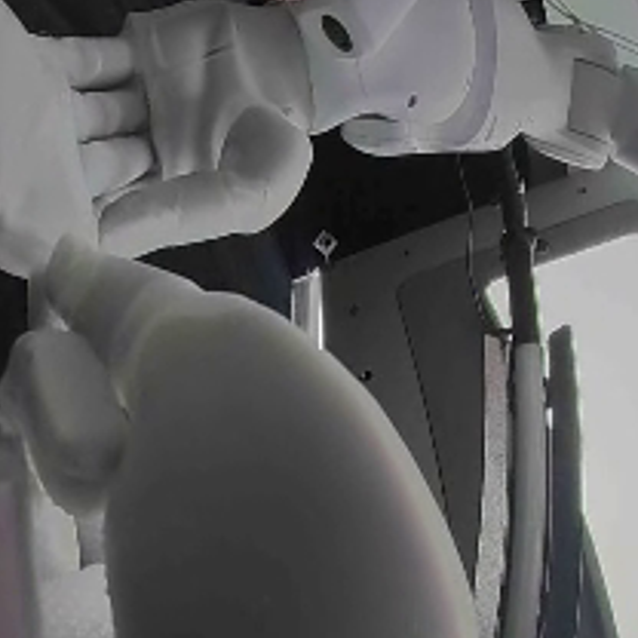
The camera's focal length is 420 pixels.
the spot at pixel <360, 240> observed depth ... 3.77m
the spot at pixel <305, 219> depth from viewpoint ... 3.70m
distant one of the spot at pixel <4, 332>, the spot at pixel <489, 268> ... the spot at pixel <489, 268>
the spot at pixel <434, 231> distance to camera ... 3.58m
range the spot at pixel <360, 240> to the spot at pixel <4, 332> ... 3.35m
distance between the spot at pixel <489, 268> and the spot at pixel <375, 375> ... 1.05m
